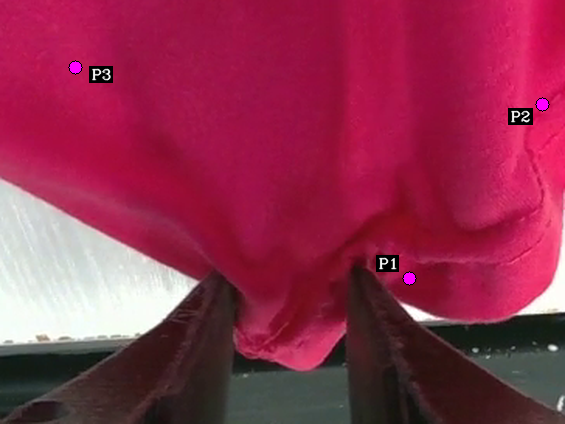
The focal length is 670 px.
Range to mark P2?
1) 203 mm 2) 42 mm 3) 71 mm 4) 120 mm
4) 120 mm
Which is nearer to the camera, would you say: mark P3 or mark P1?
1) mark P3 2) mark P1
1) mark P3
